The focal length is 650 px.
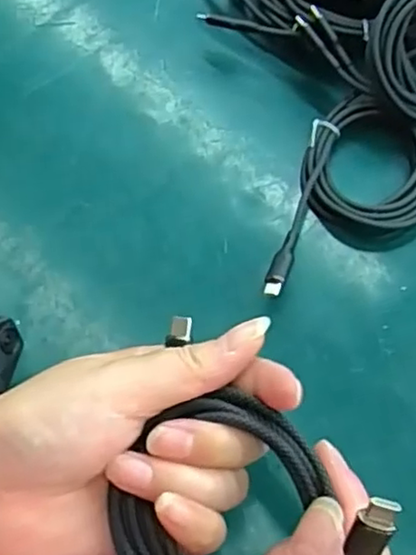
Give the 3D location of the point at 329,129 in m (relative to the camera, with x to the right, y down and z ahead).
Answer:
(0.070, -0.085, 0.372)

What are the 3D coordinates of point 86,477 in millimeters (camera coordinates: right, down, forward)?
(-42, 68, 224)

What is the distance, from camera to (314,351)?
334mm

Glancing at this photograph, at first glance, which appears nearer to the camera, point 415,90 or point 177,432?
point 177,432

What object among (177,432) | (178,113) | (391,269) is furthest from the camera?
(178,113)

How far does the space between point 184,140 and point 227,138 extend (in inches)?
1.00

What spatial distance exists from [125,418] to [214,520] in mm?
45

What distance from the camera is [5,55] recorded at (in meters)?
0.416

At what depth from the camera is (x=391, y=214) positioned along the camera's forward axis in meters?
0.353

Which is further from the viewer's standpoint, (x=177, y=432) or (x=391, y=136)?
(x=391, y=136)

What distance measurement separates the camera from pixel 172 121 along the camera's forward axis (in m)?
0.388

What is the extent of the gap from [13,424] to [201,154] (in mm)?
213

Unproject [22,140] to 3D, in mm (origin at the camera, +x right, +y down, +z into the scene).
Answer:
(-111, -82, 387)

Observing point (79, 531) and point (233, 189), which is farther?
point (233, 189)

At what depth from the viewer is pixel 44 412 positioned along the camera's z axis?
21.5 centimetres

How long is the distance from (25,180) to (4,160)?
20mm

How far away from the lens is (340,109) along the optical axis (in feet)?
1.248

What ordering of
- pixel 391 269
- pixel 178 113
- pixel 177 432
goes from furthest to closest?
1. pixel 178 113
2. pixel 391 269
3. pixel 177 432

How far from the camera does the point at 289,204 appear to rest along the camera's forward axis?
36.7cm

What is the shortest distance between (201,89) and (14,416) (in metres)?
0.254

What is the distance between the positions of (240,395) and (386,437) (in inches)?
4.58

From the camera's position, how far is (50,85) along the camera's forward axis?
0.402 m

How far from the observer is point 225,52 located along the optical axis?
0.417 metres
